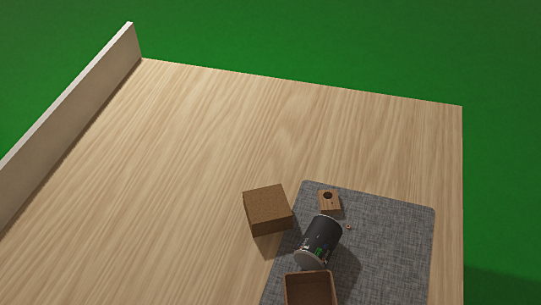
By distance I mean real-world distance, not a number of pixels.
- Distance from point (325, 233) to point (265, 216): 143 mm
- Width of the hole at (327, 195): 23 mm
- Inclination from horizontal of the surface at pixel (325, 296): 0°
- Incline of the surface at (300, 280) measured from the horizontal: 88°
